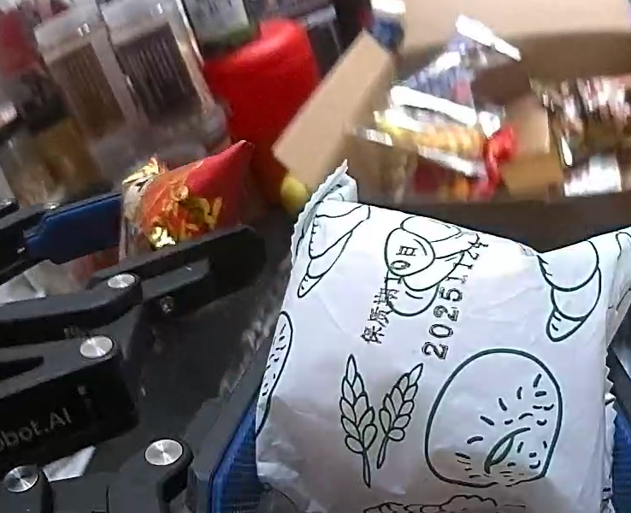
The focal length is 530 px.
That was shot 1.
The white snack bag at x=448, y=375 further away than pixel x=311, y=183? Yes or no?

no

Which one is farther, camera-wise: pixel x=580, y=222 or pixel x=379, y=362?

pixel x=580, y=222

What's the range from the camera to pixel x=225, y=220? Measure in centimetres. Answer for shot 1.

14.8

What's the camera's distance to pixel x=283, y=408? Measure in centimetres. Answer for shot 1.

9.4

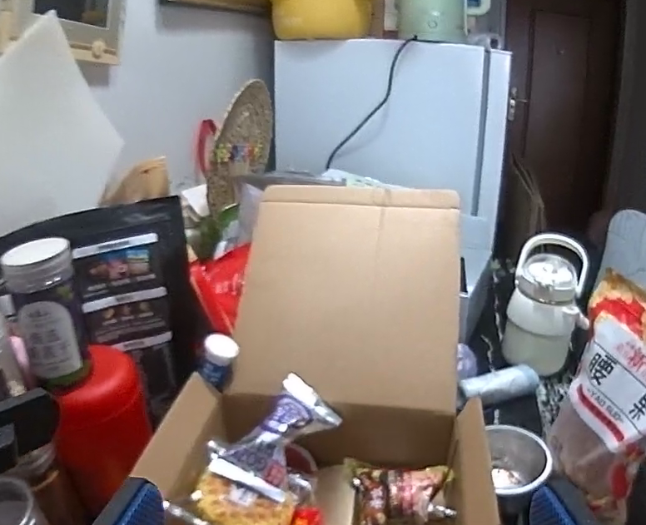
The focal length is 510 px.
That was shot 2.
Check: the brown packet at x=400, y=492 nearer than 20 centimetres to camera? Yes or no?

no

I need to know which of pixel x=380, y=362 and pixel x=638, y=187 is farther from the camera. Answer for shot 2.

pixel x=638, y=187

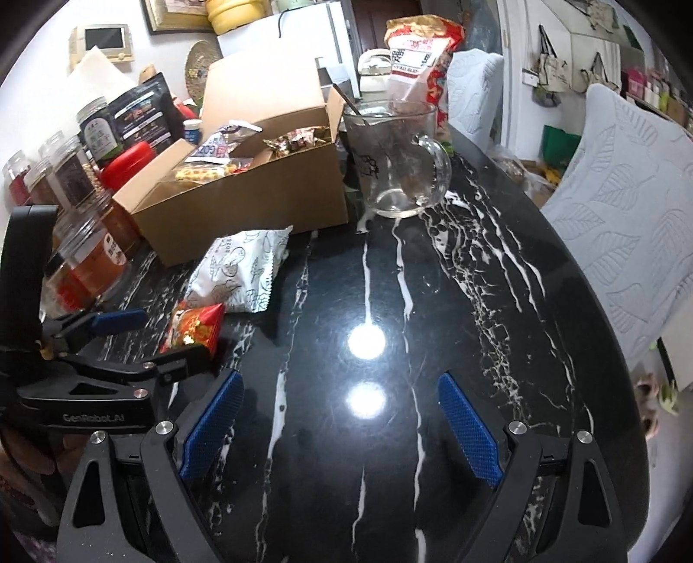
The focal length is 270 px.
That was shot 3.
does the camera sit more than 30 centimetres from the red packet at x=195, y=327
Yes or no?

no

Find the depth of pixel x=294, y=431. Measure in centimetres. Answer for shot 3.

14.5

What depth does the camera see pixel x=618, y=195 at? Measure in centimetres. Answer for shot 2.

331.9

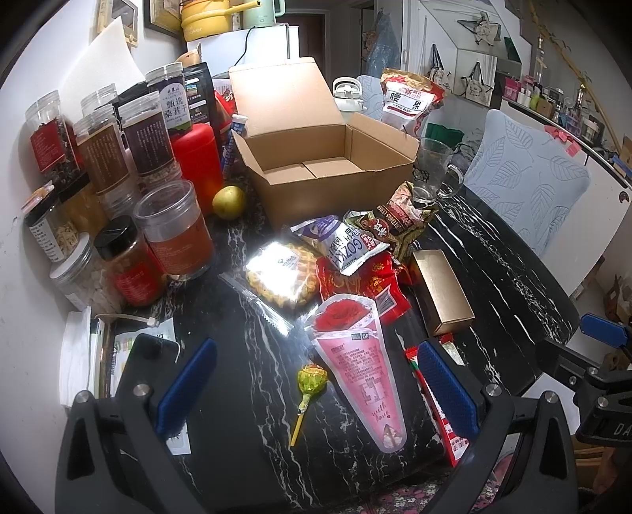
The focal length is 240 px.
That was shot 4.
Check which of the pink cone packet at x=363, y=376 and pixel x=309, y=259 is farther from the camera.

pixel x=309, y=259

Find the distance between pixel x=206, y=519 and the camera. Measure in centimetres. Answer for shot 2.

36.4

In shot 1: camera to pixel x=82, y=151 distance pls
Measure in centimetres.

44.5

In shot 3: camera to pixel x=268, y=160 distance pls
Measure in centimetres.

31.7

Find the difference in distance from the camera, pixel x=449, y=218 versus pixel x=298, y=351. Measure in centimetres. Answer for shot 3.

6.7

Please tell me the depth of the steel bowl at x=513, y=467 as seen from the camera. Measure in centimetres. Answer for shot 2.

48.8

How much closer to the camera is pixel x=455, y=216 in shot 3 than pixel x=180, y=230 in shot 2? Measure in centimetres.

25.1

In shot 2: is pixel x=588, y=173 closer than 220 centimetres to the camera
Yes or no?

no

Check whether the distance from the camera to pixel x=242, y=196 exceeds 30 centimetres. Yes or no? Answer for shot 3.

no

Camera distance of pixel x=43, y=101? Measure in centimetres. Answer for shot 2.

54.0

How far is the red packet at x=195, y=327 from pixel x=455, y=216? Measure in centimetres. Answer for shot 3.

25.8

